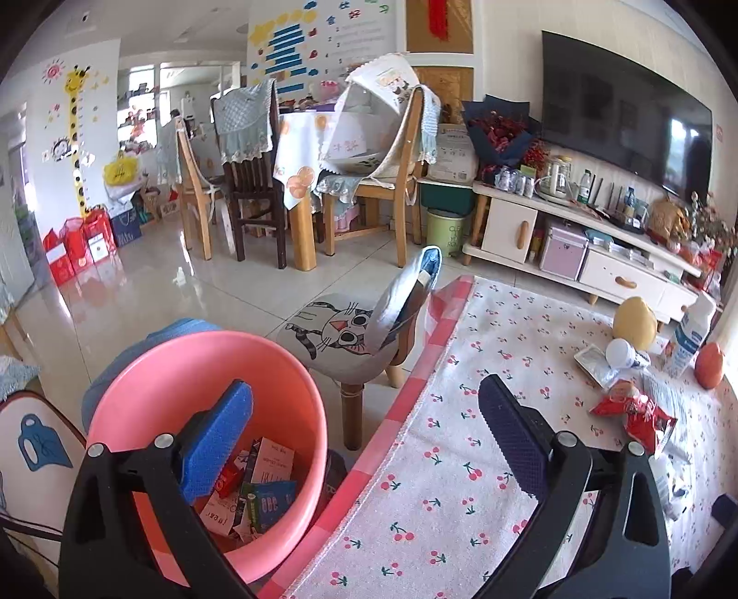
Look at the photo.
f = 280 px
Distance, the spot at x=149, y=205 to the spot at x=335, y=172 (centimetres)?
249.8 centimetres
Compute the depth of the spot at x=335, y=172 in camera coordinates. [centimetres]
131.2 centimetres
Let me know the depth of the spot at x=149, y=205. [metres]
2.339 metres
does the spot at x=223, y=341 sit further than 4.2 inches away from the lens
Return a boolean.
True
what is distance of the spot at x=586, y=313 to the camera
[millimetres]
360 millimetres
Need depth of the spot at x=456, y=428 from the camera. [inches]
8.6 inches
